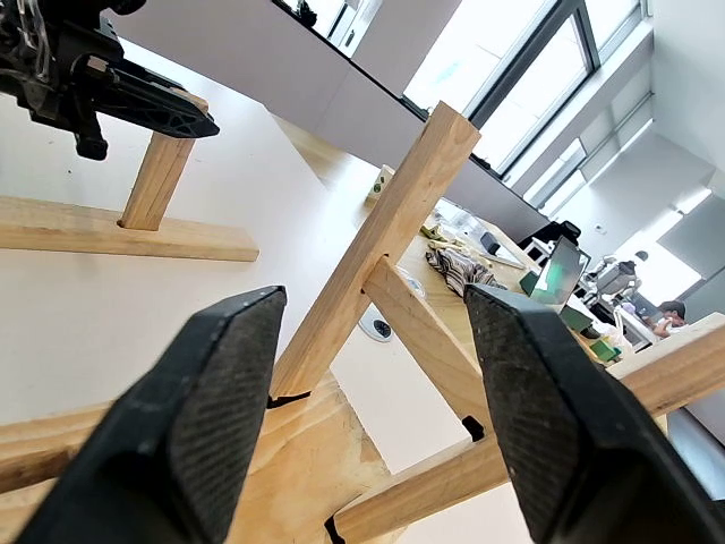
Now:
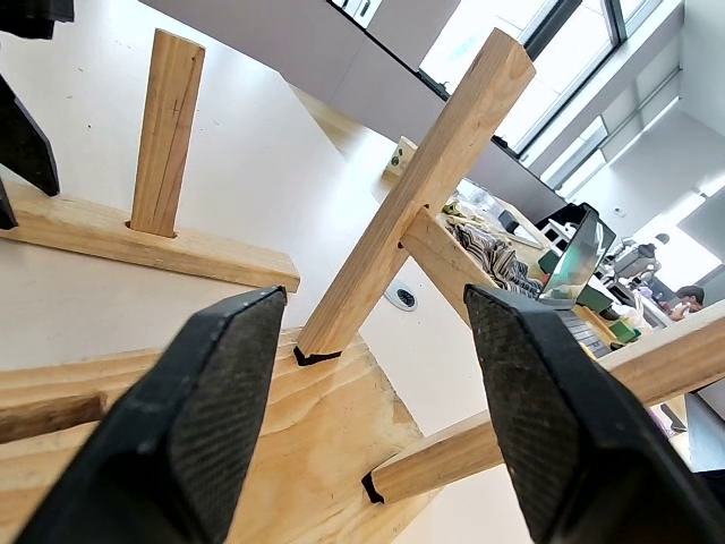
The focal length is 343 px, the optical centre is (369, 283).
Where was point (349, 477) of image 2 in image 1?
[312, 521]
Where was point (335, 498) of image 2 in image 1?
[297, 542]
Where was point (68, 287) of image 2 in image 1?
[40, 338]
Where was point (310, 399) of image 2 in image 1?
[278, 442]
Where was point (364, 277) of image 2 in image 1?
[328, 322]
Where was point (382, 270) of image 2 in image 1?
[347, 314]
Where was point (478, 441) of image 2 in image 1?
[430, 484]
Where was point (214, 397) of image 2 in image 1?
on the gripper
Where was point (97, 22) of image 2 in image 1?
hidden
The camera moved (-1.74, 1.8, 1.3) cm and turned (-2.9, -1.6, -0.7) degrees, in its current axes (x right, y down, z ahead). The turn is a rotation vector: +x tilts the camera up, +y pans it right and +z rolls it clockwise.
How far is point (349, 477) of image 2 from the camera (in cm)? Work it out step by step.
Match in image 1: (312, 521)
Lens distortion: small
Corrected for the turn = (312, 521) rotated by (2.9, 1.6, 0.7) degrees = (321, 495)
Parallax in x = 321 - 349 = -28 px
Pixels from centre = 321 - 369 = -48 px
Depth = (focal length * move right - pixels from centre * move ahead) / parallax = (343 * (-1.74) - (-48) * 1.3) / (-28) = (-596.82 - (-62.4)) / (-28) = -534.42 / (-28) = 19.1 cm
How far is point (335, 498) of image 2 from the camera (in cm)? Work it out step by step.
Match in image 1: (297, 542)
Lens distortion: small
Corrected for the turn = (297, 542) rotated by (2.9, 1.6, 0.7) degrees = (306, 514)
Parallax in x = 306 - 335 = -29 px
Pixels from centre = 306 - 369 = -63 px
Depth = (focal length * move right - pixels from centre * move ahead) / parallax = (343 * (-1.74) - (-63) * 1.3) / (-29) = (-596.82 - (-81.9)) / (-29) = -514.92 / (-29) = 17.8 cm
